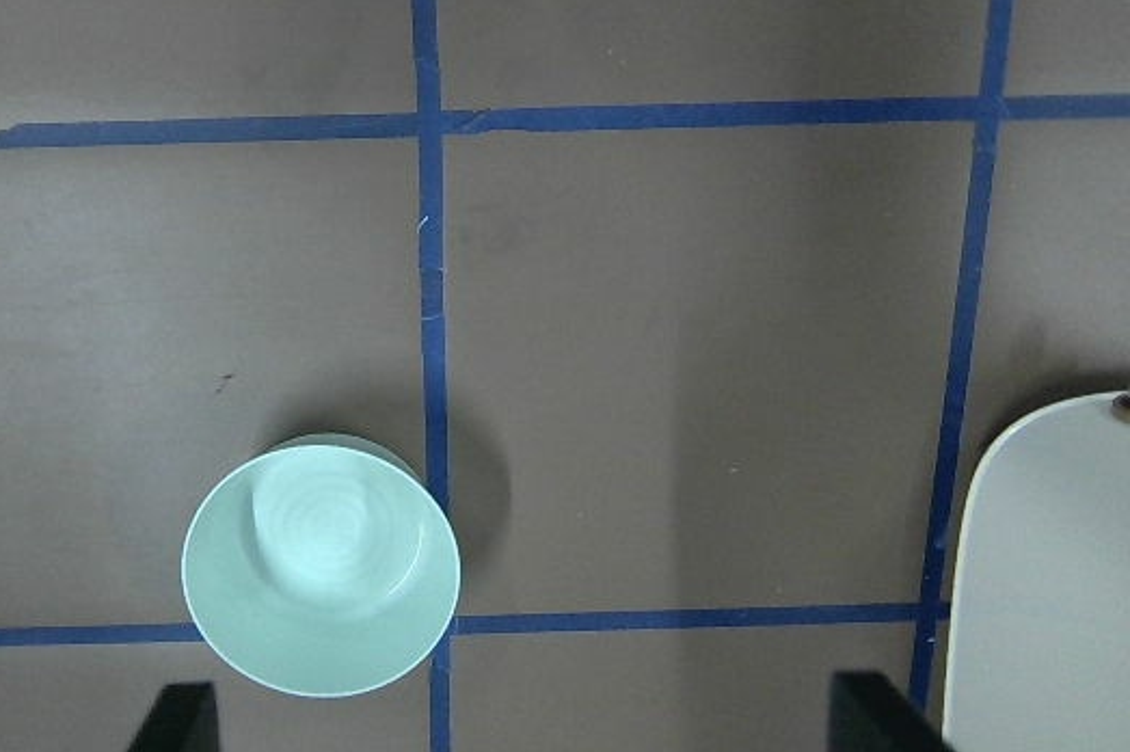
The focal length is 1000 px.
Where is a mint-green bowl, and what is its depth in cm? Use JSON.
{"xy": [320, 573], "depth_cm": 47.7}
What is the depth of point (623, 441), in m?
0.460
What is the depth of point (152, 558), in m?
0.476
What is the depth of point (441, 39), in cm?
41.2
